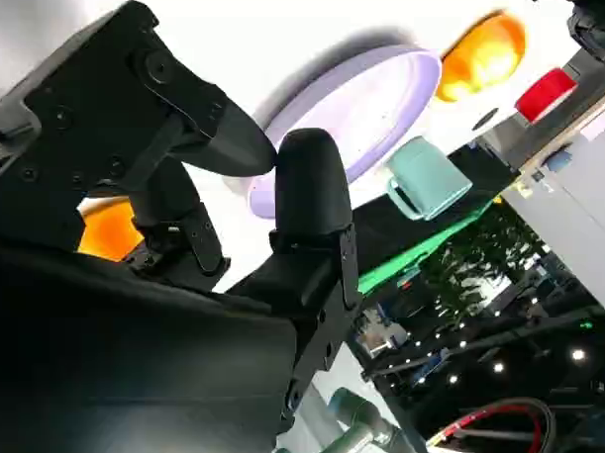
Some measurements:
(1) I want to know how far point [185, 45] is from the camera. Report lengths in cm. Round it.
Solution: 18
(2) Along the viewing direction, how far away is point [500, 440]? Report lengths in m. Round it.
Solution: 3.86
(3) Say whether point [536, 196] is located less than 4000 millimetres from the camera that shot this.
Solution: Yes.
